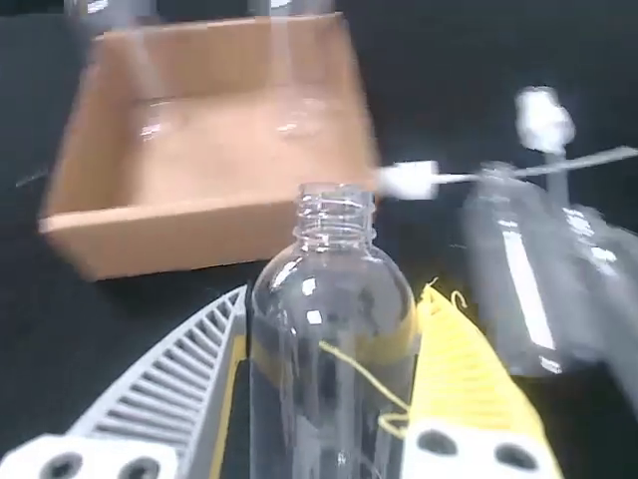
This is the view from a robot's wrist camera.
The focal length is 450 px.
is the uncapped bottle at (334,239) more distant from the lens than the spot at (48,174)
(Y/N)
N
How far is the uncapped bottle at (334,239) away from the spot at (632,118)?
0.329 m
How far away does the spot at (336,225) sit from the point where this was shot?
0.108 m
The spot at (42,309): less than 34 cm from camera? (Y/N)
Y
